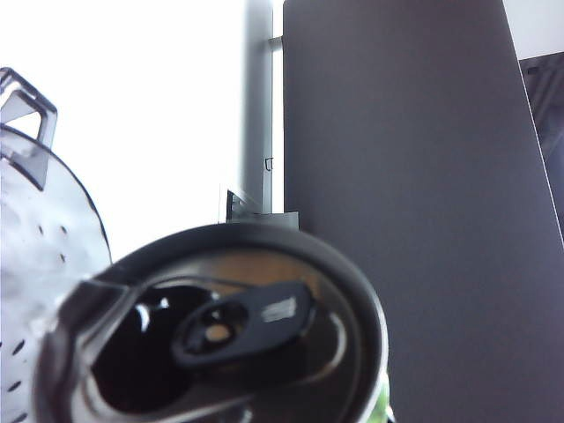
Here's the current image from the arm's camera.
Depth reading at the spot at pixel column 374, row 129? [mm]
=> 528
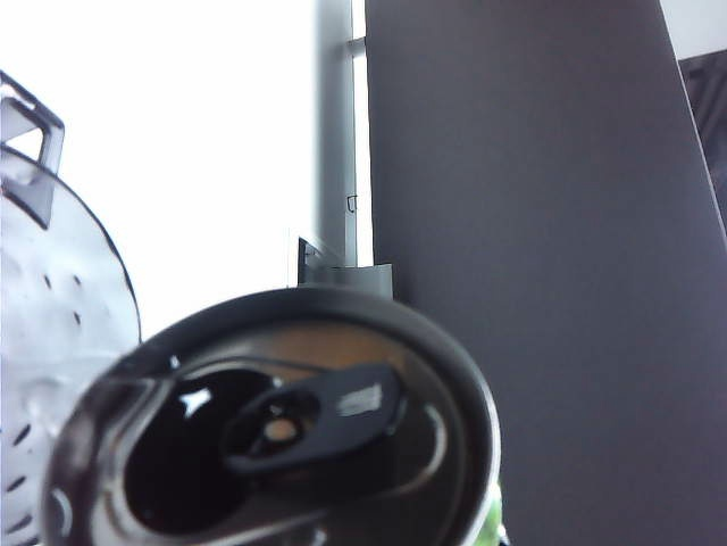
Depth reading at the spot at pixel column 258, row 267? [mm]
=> 367
